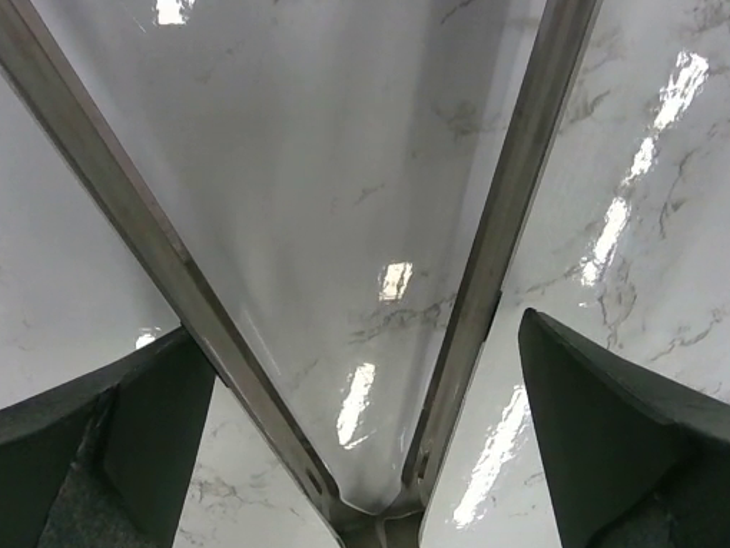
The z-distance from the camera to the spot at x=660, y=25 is 12.2 centimetres.
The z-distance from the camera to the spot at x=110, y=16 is 11.1 centimetres.
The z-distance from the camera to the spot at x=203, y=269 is 14.3 centimetres.
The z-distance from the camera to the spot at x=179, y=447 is 12.4 centimetres.
